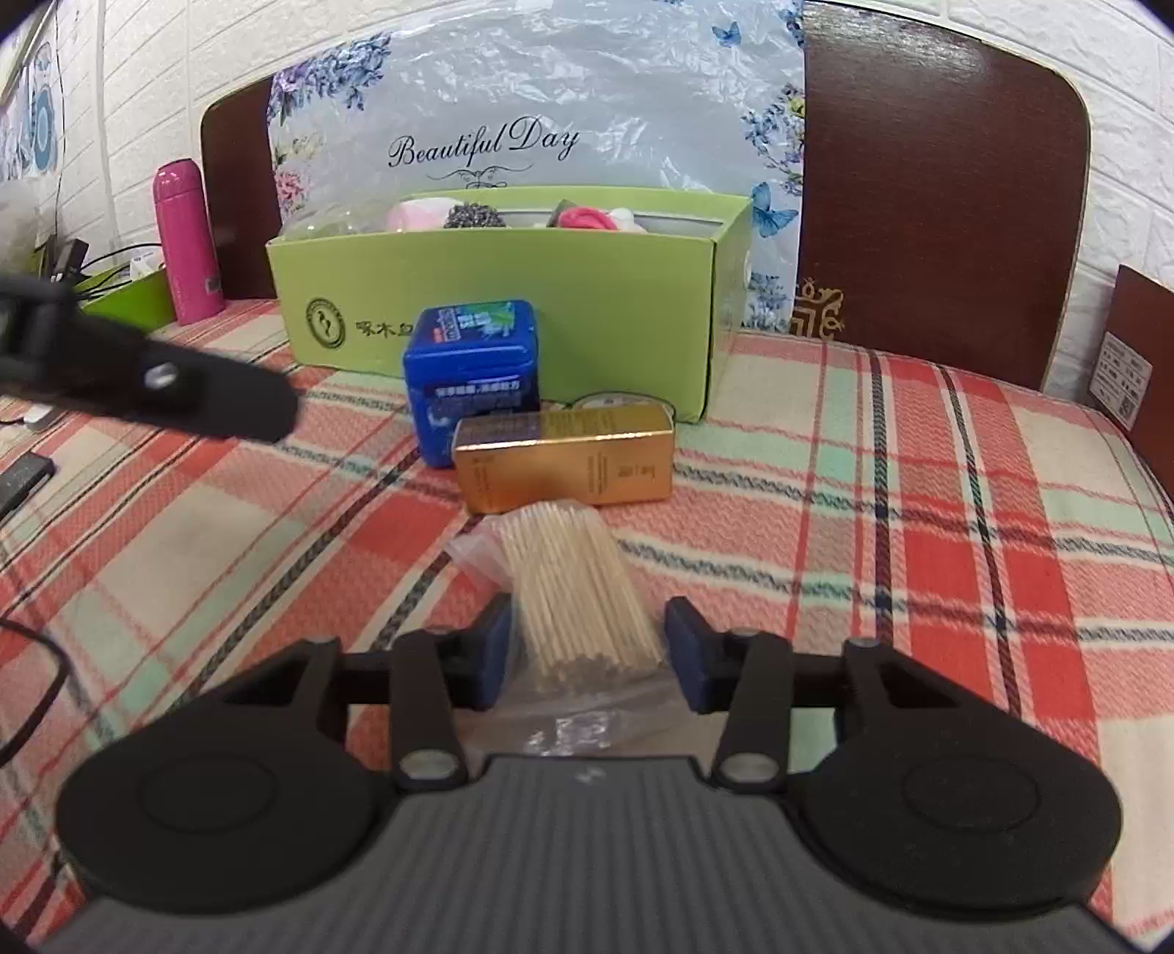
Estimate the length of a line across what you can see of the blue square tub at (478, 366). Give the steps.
True span ≈ 5.3 cm
Edges: (406, 390), (537, 378)
Span in pixels = √((537 − 406)² + (390 − 378)²) = 132 px
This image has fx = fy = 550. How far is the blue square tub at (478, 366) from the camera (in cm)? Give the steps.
Distance = focal length × true span ÷ span in pixels = 550 × 5.3 ÷ 132 = 22.1 cm
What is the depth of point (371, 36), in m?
0.32
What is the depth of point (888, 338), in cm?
33.4
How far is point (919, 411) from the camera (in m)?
0.26
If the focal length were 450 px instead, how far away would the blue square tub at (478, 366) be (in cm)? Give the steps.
Distance = focal length × true span ÷ span in pixels = 450 × 5.3 ÷ 132 = 18.1 cm
